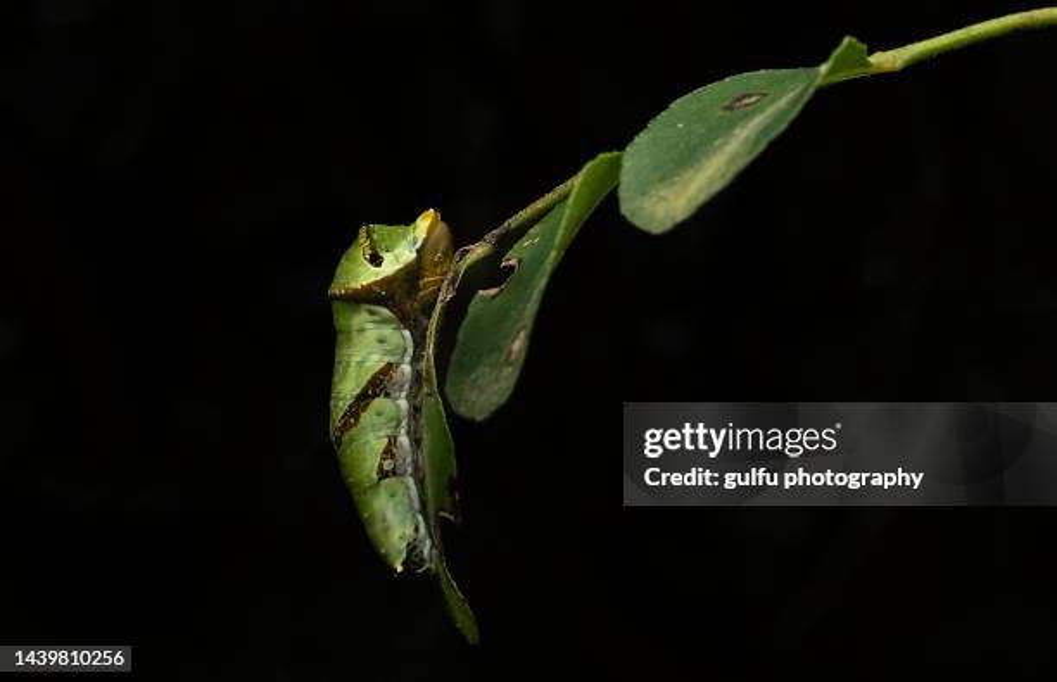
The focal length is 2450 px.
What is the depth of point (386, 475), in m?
0.306
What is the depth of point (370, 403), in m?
0.300
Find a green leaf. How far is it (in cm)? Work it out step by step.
Pixel: (443, 480)
Opposite edges: (439, 301), (470, 643)
Span in the image = √((470 - 439)² + (643 - 301)²) = 343 px
Physical span ≈ 3.8 cm
Distance = focal length · physical span / span in the image = 2450 · 3.8 / 343 = 27.1 cm
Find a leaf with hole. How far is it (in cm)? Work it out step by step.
Pixel: (519, 297)
Opposite edges: (456, 411), (612, 152)
Span in the image = √((612 - 456)² + (411 - 152)²) = 302 px
Physical span ≈ 3.1 cm
Distance = focal length · physical span / span in the image = 2450 · 3.1 / 302 = 25.1 cm
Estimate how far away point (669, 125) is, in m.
0.255
